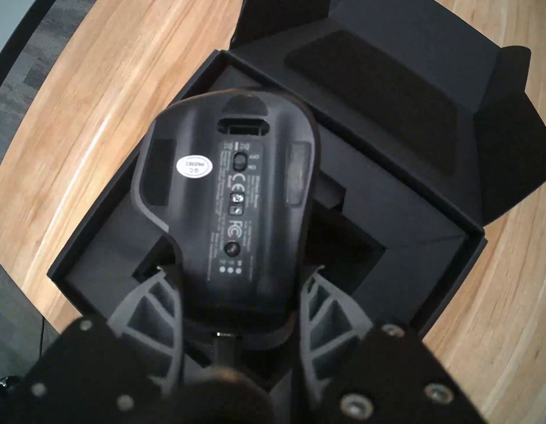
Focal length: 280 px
1. Which is farther out, the black mouse at pixel column 229, row 204 or the spot at pixel column 372, row 134? Return JSON.
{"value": "spot at pixel column 372, row 134"}
2. How far away does the spot at pixel column 82, row 390 sit from the point where this was shot (m)? Return JSON.
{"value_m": 0.050}
3. is the spot at pixel column 350, row 20 more distant from the lens than the spot at pixel column 138, row 194
Return JSON.
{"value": true}
4. What depth would a depth sensor at the camera report for the spot at pixel column 450, row 111 (m)? Return JSON.
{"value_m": 0.274}
5. Next: depth of the spot at pixel column 445, row 178 minus depth of the spot at pixel column 78, row 339. (Unit: m) Return JSON.
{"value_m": 0.130}
